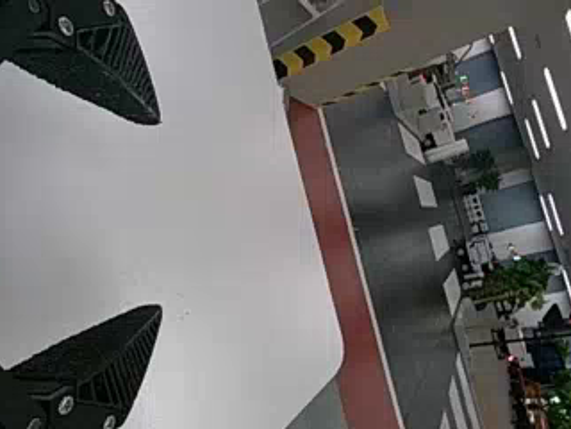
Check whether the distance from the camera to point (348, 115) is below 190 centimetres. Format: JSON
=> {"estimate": false}
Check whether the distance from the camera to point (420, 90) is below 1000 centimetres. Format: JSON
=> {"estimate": true}
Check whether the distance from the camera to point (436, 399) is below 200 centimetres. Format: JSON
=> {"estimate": false}
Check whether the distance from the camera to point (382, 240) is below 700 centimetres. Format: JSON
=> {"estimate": true}
